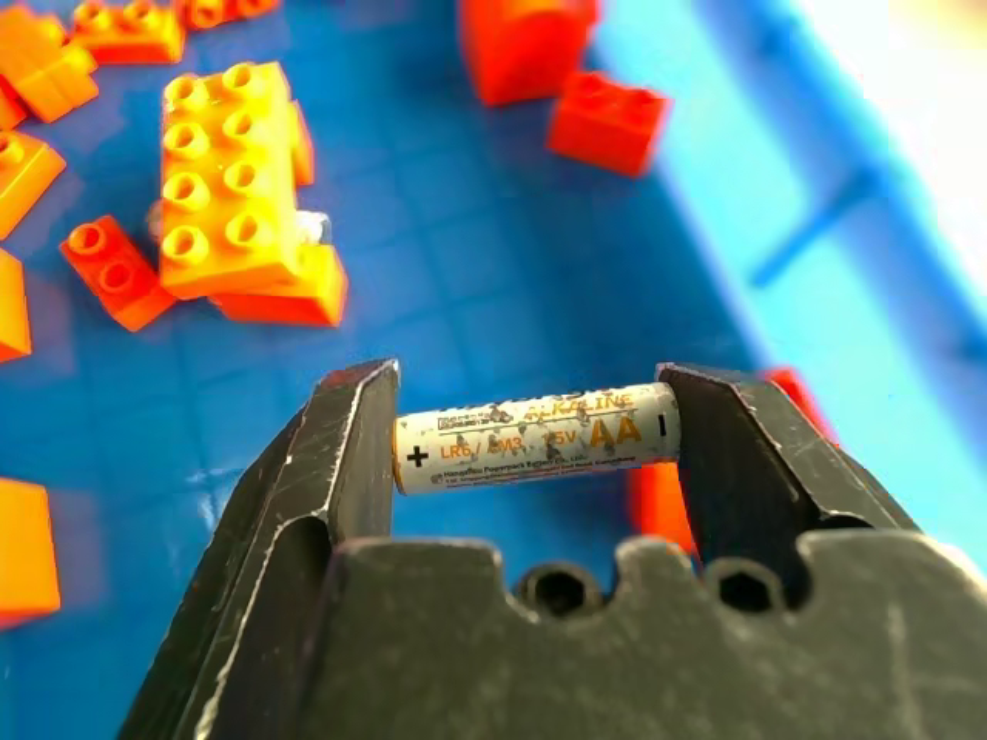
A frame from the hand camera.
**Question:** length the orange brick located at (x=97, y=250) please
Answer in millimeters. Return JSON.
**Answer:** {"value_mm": 32}

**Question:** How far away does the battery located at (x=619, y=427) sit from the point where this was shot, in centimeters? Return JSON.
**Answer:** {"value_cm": 10}

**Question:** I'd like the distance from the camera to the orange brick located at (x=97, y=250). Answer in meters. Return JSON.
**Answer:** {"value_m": 0.16}

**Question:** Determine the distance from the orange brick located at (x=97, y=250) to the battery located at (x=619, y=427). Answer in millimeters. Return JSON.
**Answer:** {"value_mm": 143}

